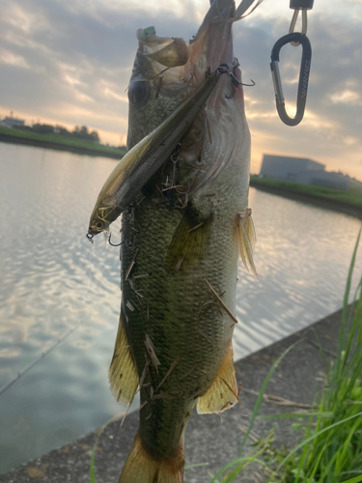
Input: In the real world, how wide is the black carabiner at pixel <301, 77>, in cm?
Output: 2.3 cm
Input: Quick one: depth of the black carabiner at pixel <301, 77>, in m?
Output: 0.289 m
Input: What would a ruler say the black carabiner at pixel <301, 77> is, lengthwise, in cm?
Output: 5.8 cm
